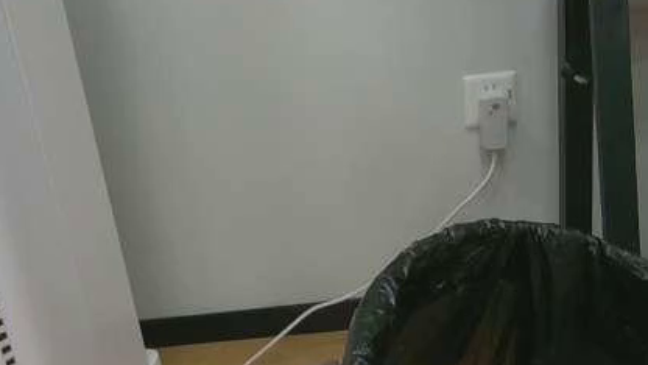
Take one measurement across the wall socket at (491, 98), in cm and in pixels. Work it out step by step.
Physical size ≈ 8.1 cm
Endpoints: (465, 100), (515, 98)
Apparent size = √((515 - 465)² + (100 - 98)²) = 50 px
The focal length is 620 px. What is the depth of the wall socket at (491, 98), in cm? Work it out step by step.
Depth = focal length × physical size / apparent size = 620 × 8.1 / 50 = 100.4 cm
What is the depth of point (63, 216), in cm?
68.5
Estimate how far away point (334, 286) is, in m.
1.144
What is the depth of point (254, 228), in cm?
111.3
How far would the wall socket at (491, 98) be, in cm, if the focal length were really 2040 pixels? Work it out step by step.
Depth = focal length × physical size / apparent size = 2040 × 8.1 / 50 = 330.5 cm
